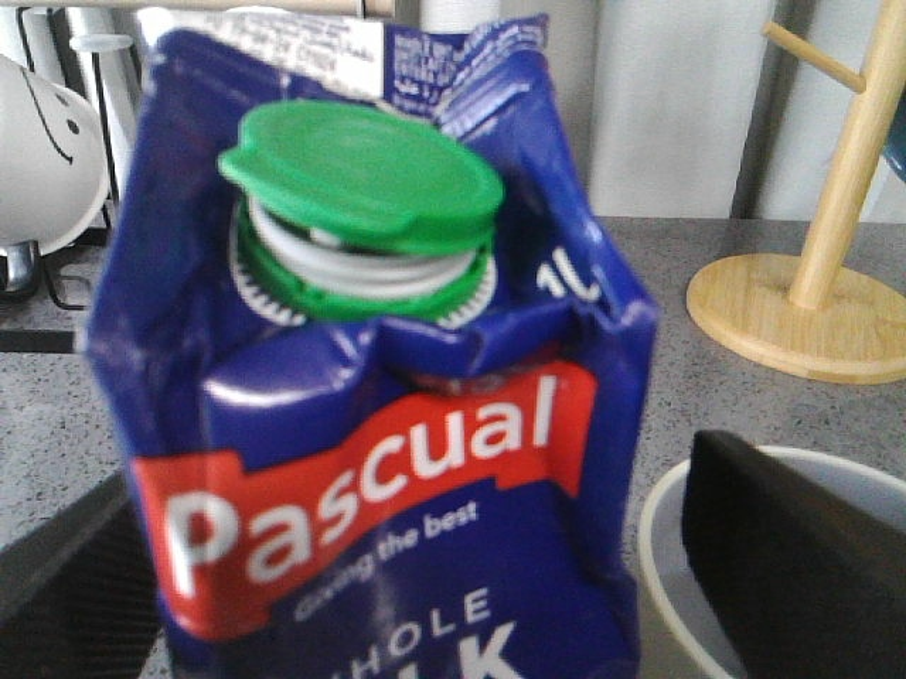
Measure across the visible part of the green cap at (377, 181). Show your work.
Real size ≈ 3.0 cm
Edges: (240, 140), (493, 216)
Apparent size = √((493 - 240)² + (216 - 140)²) = 264 px
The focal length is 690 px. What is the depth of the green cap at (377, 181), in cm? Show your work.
Depth = focal length · real size / apparent size = 690 · 3.0 / 264 = 7.8 cm
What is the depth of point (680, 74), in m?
0.486
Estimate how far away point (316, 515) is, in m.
0.070
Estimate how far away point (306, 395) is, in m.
0.065
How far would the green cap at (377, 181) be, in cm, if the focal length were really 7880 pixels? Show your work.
Depth = focal length · real size / apparent size = 7880 · 3.0 / 264 = 89.5 cm
